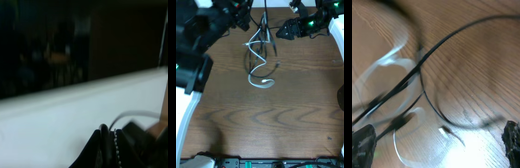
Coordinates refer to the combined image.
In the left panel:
Input: Nearer to camera: pixel x=155, y=97, or pixel x=43, y=55? Answer in a sentence.
Output: Depth-wise, of pixel x=155, y=97 and pixel x=43, y=55, the nearer is pixel x=43, y=55.
Input: delta depth pixel x=130, y=67 vs pixel x=60, y=86 in cm? Round it. Answer in a sentence.
Output: In this image, pixel x=130, y=67 is behind pixel x=60, y=86 by roughly 17 cm.
Input: How far into the scene is pixel x=50, y=29, counting from the camera in cm? Round it. Answer in a sentence.
Output: The estimated depth of pixel x=50, y=29 from the camera is 49 cm.
Input: Depth to pixel x=19, y=76, please. (Unit: cm) Round it. Answer in a sentence.
Output: The z-distance from the camera to pixel x=19, y=76 is 48 cm.
Input: the depth at pixel x=50, y=57 in cm? Round it. Answer in a sentence.
Output: The photo places pixel x=50, y=57 at a depth of 51 cm.
Input: How far does pixel x=50, y=29 sit from pixel x=50, y=57 in cm? Round it. Answer in a sentence.
Output: The direct distance between pixel x=50, y=57 and pixel x=50, y=29 works out to 8 cm.
